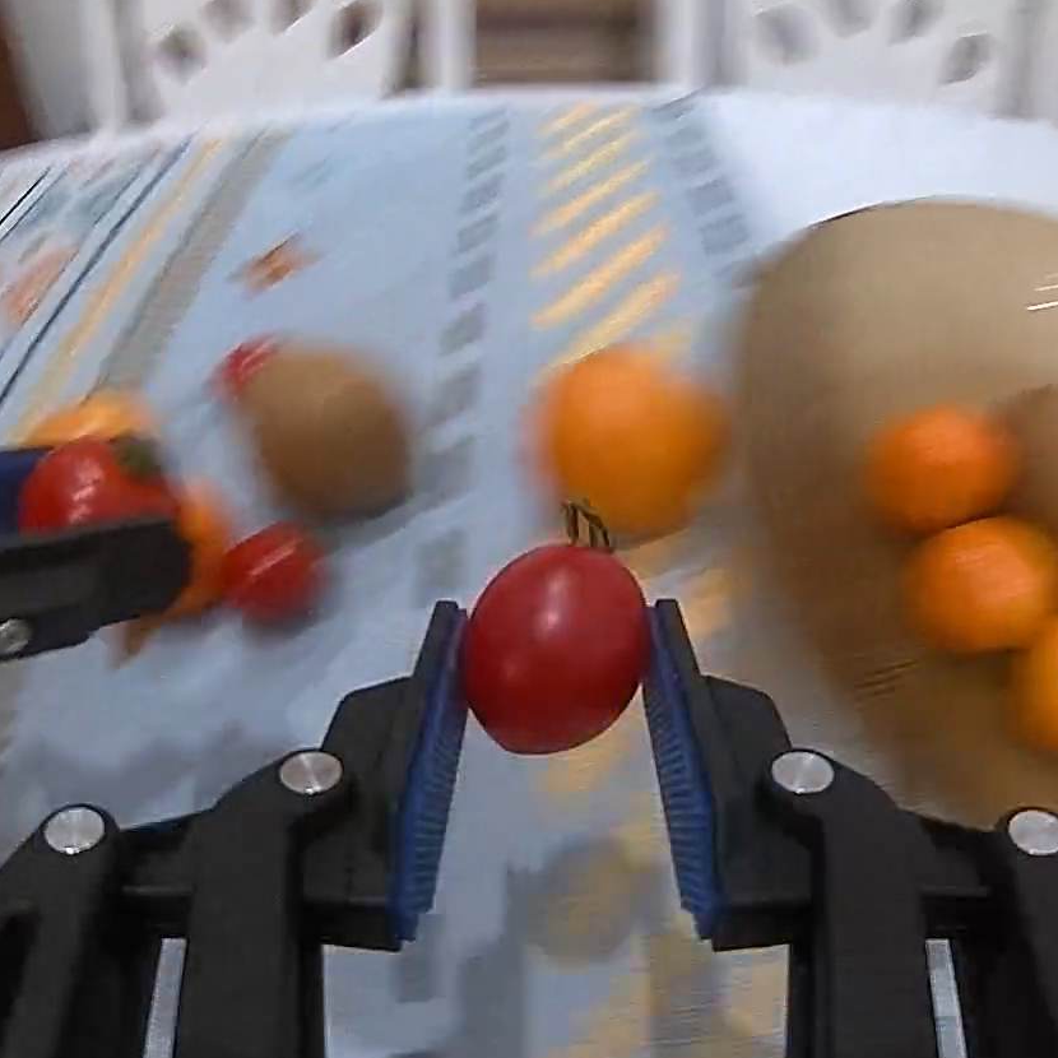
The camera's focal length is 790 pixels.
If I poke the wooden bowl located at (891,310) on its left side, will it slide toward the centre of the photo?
No.
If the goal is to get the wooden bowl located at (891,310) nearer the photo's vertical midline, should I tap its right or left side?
Right.
